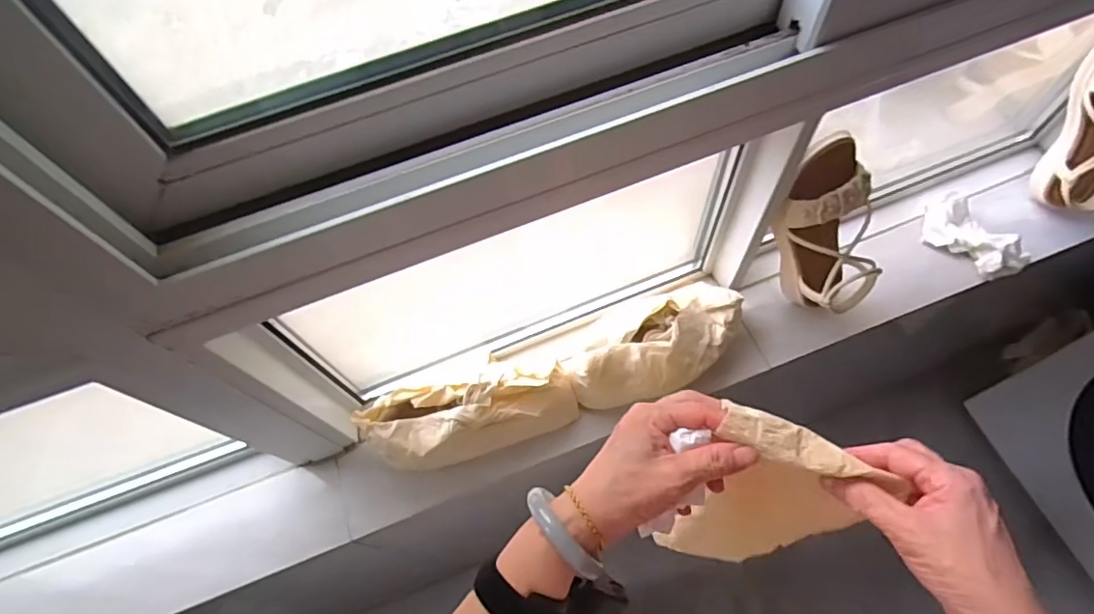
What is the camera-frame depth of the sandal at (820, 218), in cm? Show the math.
Opposite edges: (818, 141), (839, 313)
Actual span parallel to the image plane: about 21.7 cm
Span in the image = sqrt((839 - 818)^2 + (313 - 141)^2) = 173 px
Focal length: about 560 px
Distance from the camera = focal length * actual span / span in the image = 560 * 21.7 / 173 = 70.2 cm
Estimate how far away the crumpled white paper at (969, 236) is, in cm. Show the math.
Opposite edges: (926, 206), (1018, 272)
Actual span parallel to the image plane: about 16.5 cm
Span in the image = sqrt((1018 - 926)^2 + (272 - 206)^2) = 113 px
Distance from the camera = focal length * actual span / span in the image = 560 * 16.5 / 113 = 81.8 cm
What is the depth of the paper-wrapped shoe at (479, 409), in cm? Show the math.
Opposite edges: (360, 440), (570, 386)
Actual span parallel to the image plane: about 27.6 cm
Span in the image = sqrt((570 - 360)^2 + (440 - 386)^2) = 217 px
Distance from the camera = focal length * actual span / span in the image = 560 * 27.6 / 217 = 71.2 cm
